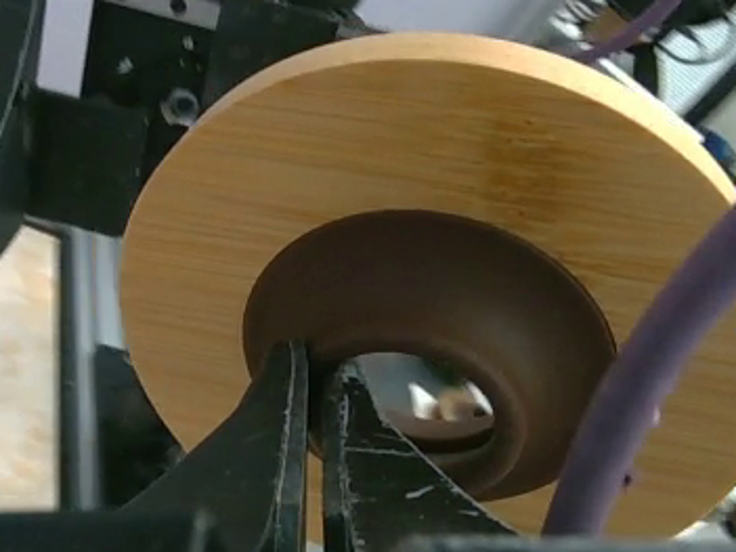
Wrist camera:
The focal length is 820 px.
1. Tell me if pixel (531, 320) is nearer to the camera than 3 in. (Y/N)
N
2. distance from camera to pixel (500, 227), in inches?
5.1 in
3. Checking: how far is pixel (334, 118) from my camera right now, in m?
0.123 m
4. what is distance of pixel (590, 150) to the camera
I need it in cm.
12.0 cm
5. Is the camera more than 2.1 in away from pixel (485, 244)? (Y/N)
Y
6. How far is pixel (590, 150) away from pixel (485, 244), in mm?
21 mm
